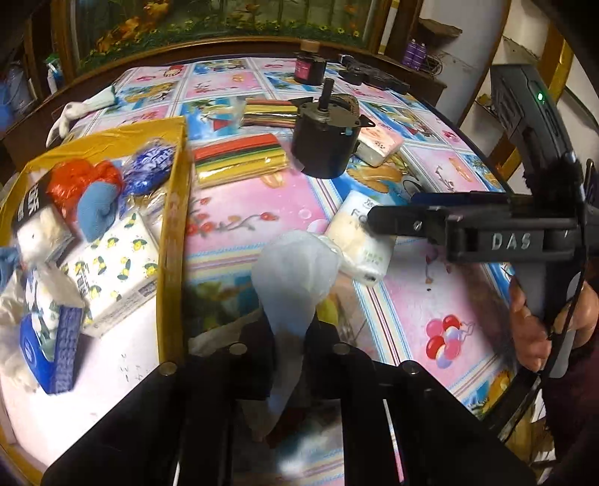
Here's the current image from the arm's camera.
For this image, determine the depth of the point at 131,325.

0.111 metres

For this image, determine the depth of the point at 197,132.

0.225 metres

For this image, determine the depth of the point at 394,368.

0.072 metres

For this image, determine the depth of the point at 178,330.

0.106 metres

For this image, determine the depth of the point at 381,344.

0.129 metres

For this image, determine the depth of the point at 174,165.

0.132 metres

